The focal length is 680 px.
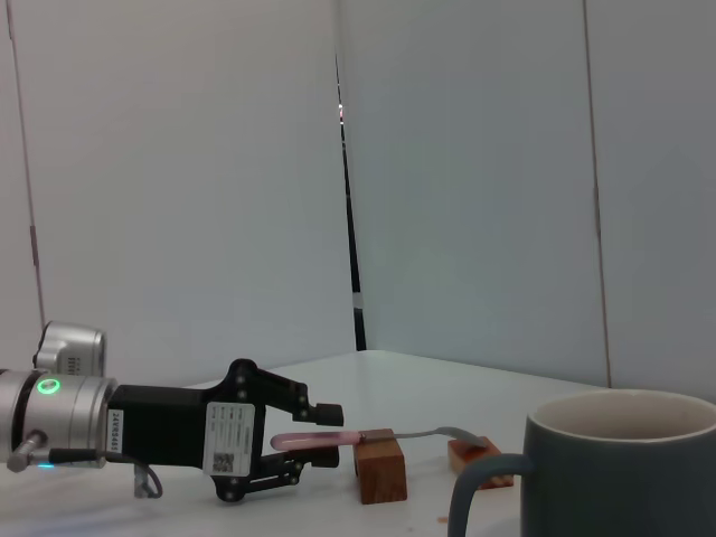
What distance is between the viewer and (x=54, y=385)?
42.6cm

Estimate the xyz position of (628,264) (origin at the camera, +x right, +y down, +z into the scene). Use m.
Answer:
(0.247, -0.005, 0.643)

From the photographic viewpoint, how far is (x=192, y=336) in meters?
0.860

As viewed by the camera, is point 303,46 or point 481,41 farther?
point 303,46

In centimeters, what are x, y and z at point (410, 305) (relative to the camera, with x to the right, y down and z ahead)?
(6.0, 4.9, 91.1)

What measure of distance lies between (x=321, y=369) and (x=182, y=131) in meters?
0.349

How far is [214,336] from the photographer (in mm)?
875

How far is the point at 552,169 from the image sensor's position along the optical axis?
0.696 meters

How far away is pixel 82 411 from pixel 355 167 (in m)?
0.612

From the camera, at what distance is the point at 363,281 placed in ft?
3.238

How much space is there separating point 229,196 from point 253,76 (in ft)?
0.528

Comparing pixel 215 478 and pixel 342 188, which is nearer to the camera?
pixel 215 478

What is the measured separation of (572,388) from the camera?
69.2 centimetres

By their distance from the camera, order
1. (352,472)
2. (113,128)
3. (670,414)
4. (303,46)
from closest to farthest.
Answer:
(670,414), (352,472), (113,128), (303,46)

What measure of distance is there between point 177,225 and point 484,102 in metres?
0.399

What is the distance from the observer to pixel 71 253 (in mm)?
781

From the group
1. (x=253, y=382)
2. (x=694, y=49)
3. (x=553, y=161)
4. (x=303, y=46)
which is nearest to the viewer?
(x=253, y=382)

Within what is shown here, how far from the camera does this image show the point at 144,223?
823mm

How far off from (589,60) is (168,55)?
492 millimetres

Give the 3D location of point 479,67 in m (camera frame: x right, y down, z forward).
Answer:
(0.126, -0.224, 0.755)

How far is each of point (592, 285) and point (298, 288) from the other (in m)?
0.411

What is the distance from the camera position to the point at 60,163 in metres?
0.772

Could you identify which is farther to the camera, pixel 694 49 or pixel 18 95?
pixel 18 95
